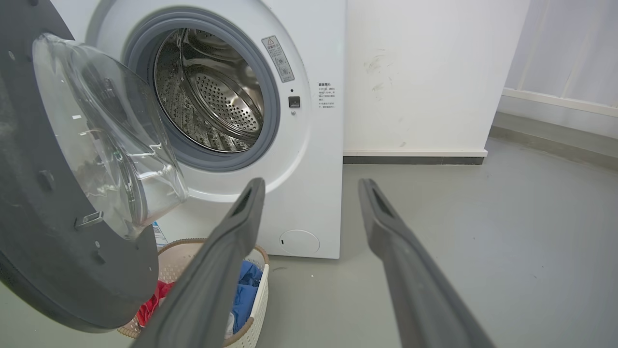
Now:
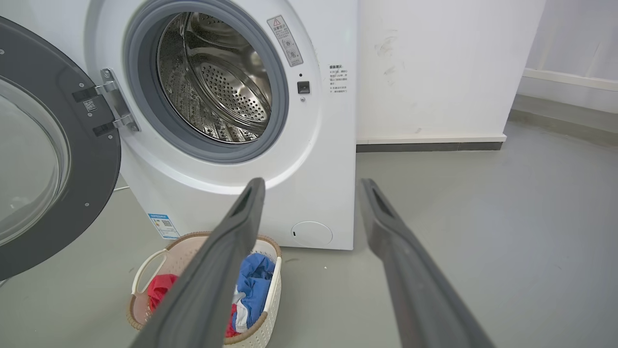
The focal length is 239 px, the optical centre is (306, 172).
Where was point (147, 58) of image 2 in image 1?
[145, 68]
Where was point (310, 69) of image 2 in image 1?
[300, 85]
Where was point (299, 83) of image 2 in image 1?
[290, 98]
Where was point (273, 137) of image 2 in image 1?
[265, 147]
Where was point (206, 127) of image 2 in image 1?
[199, 136]
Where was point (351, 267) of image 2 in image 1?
[337, 275]
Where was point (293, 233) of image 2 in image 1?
[281, 241]
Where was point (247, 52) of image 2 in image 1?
[241, 65]
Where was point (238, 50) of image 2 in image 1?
[233, 62]
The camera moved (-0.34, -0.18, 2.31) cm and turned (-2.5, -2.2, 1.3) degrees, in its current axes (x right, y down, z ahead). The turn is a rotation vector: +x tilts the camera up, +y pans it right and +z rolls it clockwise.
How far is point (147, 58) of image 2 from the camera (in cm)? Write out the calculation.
Same point in image 1: (145, 68)
Lens distortion: small
Corrected for the turn = (145, 68) rotated by (2.5, 2.2, -1.3) degrees = (153, 62)
Shift in x = 153 - 147 = 6 px, too small to triangulate
Estimated depth: about 48.7 cm
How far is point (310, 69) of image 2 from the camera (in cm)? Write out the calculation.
Same point in image 1: (300, 85)
Lens distortion: small
Corrected for the turn = (300, 85) rotated by (2.5, 2.2, -1.3) degrees = (307, 73)
Shift in y = 73 - 69 = 4 px, too small to triangulate
Estimated depth: about 41.8 cm
